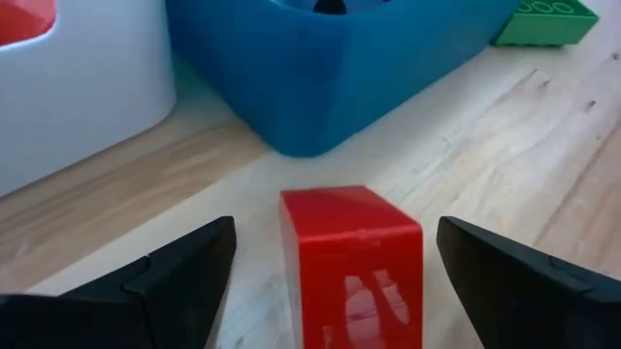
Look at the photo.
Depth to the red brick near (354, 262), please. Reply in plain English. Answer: Roughly 7.3 centimeters from the viewpoint.
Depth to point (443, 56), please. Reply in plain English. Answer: Roughly 14.9 centimeters from the viewpoint.
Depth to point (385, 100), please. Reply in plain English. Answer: Roughly 13.7 centimeters from the viewpoint.
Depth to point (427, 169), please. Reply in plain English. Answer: Roughly 13.7 centimeters from the viewpoint.
